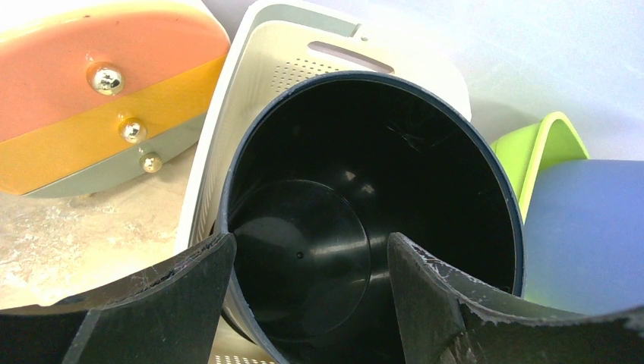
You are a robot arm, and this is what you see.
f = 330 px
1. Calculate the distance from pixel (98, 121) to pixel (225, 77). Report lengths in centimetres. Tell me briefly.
approx 11.1 centimeters
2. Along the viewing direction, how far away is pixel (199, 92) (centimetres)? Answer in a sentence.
It's about 32.2 centimeters away.
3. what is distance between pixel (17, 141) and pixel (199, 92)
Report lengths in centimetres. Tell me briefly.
Straight line: 14.5 centimeters.
